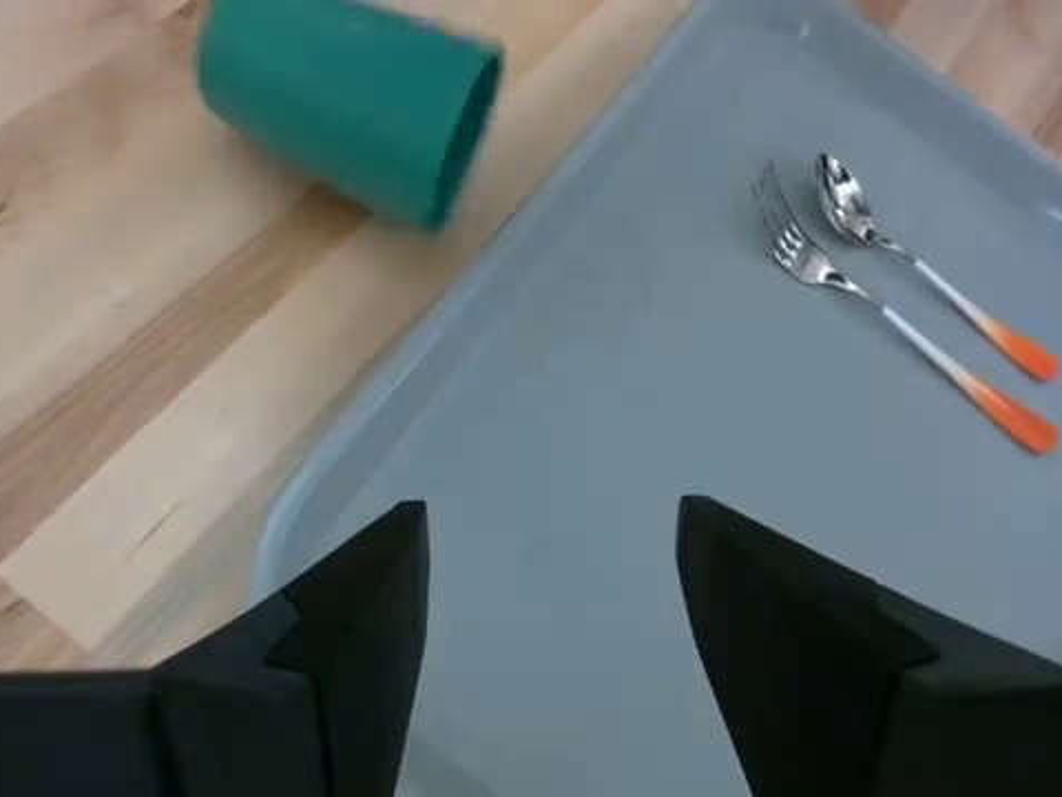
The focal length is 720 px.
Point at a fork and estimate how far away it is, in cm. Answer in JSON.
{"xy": [797, 253], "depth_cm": 36.3}
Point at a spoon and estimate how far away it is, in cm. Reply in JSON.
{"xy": [841, 195], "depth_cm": 36.9}
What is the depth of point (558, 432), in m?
0.31
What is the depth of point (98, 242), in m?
0.29
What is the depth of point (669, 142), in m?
0.37
